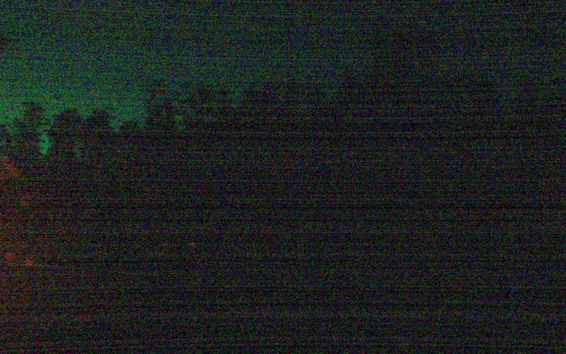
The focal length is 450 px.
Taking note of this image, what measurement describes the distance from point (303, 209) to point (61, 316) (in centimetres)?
4504

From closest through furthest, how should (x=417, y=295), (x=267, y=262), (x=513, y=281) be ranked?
1. (x=417, y=295)
2. (x=513, y=281)
3. (x=267, y=262)

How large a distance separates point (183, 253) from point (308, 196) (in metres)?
35.0

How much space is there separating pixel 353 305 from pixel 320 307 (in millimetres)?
658

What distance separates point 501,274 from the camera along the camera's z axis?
38.1ft

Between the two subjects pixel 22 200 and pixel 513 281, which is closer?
pixel 513 281

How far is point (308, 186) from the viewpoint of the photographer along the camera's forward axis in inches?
2145

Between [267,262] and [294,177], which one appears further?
[294,177]

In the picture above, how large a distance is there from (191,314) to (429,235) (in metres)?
15.3

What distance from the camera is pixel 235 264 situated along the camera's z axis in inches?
670

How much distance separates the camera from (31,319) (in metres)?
7.45

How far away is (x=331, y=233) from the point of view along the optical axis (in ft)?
88.2

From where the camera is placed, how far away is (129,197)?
7402 cm

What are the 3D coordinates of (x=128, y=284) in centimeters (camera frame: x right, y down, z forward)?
(-401, 271, 1205)

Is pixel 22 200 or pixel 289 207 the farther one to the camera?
pixel 22 200

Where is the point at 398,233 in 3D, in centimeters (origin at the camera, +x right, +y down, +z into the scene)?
(537, 251, 2023)

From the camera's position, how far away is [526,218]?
18096mm

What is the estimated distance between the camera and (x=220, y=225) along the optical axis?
61.5 metres

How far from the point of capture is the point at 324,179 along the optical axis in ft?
193

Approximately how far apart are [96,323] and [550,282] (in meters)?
10.4

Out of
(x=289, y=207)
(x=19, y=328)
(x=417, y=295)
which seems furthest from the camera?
(x=289, y=207)

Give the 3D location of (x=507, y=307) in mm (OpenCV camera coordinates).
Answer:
(4228, 2343, 7862)

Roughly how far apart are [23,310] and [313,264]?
9.38m
